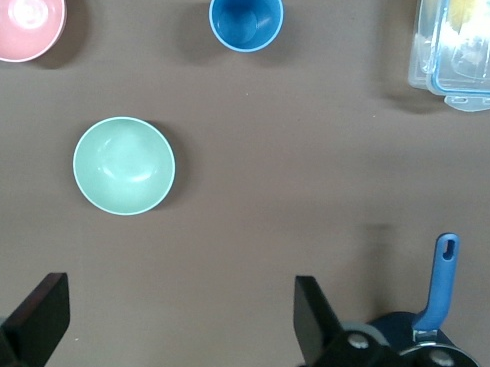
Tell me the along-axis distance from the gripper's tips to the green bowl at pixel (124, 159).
Approx. 0.403 metres
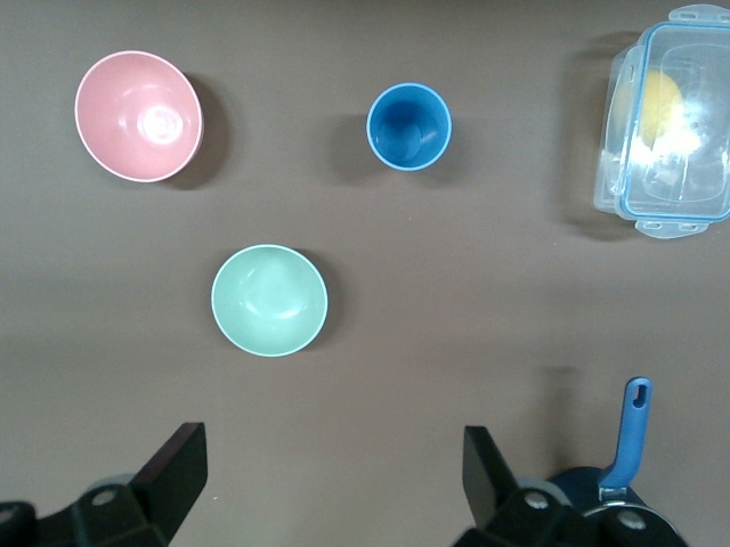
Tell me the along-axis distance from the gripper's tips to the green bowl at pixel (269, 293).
Approx. 0.402 metres
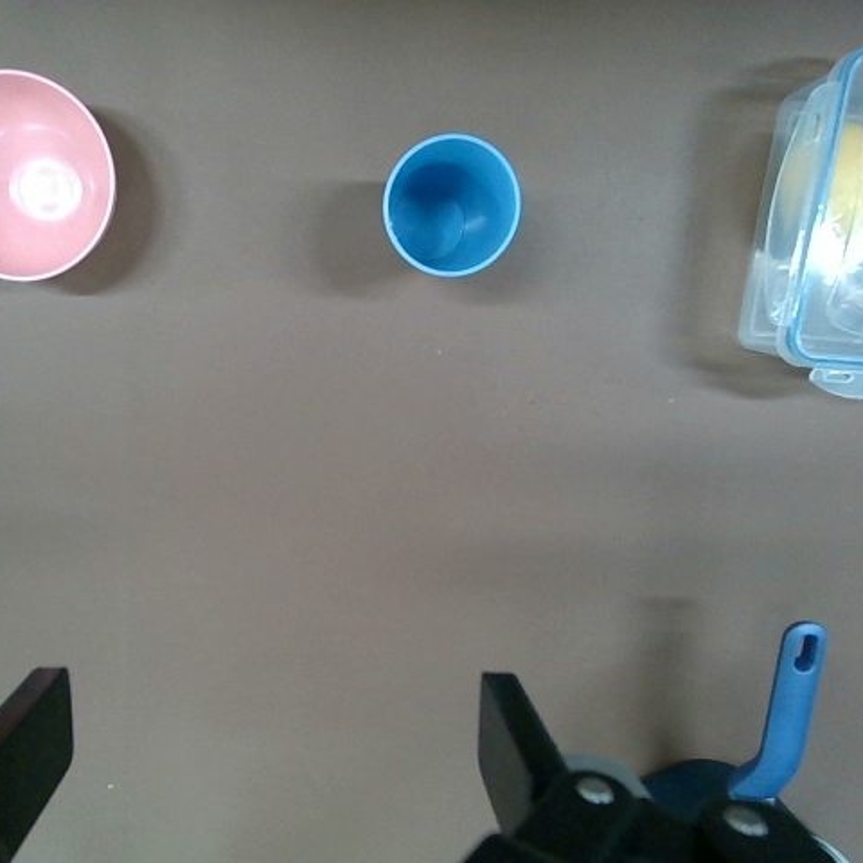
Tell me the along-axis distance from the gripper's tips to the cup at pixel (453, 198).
Approx. 0.365 metres
